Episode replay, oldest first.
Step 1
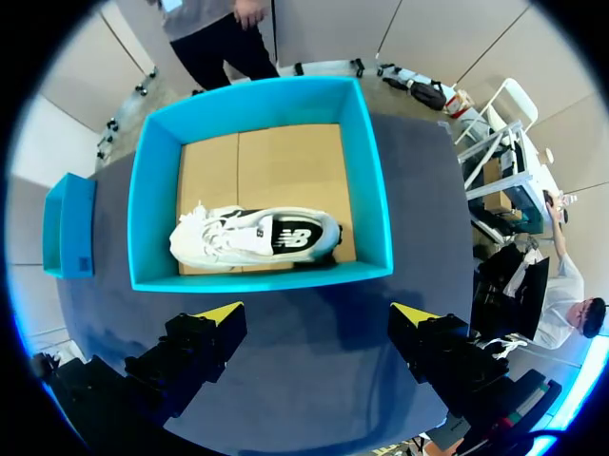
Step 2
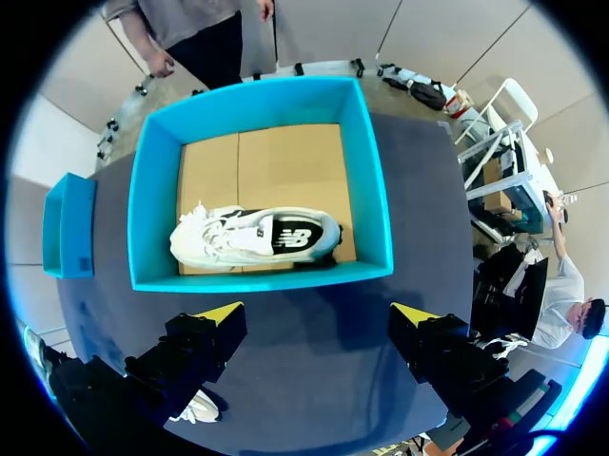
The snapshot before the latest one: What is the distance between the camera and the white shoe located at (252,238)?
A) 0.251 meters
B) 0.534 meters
A
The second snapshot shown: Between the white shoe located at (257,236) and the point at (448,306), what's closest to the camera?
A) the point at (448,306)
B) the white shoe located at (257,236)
B
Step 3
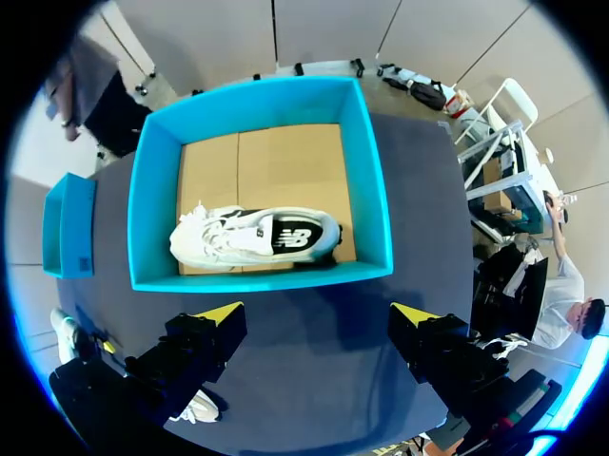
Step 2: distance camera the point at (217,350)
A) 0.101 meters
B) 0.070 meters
B
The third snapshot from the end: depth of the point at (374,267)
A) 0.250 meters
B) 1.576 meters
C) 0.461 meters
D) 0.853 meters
A
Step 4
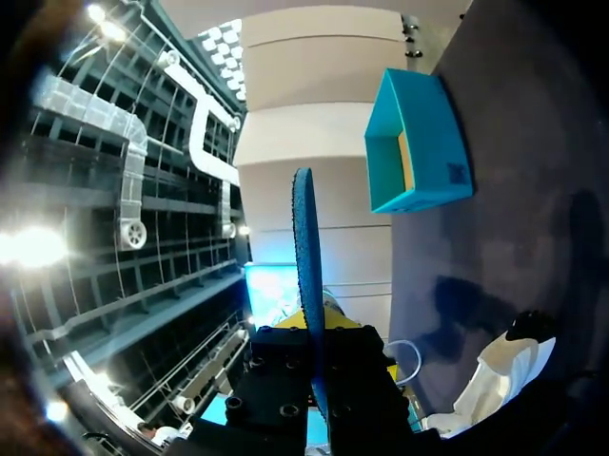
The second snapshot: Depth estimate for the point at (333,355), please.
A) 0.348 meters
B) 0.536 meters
A
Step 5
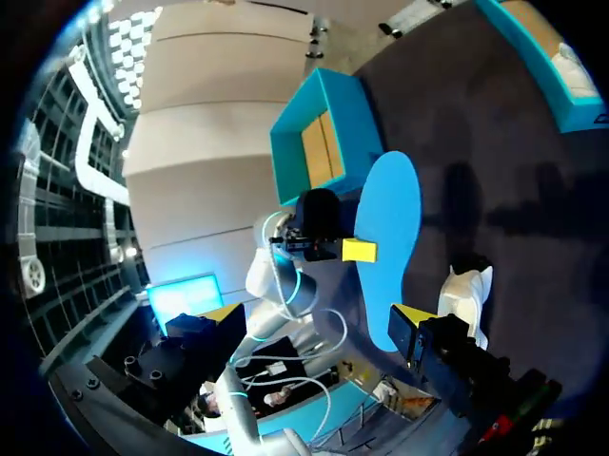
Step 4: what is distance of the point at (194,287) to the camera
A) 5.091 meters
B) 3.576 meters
A
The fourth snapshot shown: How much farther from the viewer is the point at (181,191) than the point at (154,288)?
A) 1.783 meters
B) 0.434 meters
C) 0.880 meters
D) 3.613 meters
C
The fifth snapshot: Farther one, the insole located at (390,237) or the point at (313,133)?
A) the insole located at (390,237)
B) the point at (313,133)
B
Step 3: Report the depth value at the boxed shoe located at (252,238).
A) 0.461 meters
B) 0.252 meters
B
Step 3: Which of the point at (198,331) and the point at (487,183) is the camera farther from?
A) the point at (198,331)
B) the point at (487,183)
B
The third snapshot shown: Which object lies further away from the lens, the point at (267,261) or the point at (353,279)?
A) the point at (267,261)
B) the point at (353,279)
A
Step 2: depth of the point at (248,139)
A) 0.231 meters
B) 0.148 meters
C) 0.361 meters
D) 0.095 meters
C
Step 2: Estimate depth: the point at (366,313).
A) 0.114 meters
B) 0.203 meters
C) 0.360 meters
C
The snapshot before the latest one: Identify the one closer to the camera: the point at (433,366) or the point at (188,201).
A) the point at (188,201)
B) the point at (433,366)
B
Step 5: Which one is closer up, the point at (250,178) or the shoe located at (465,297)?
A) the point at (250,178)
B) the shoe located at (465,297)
B
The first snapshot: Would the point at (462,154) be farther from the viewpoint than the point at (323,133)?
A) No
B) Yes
B
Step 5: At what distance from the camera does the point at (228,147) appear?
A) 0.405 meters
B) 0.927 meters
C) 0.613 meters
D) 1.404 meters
D
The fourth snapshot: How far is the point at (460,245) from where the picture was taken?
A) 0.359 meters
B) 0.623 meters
A
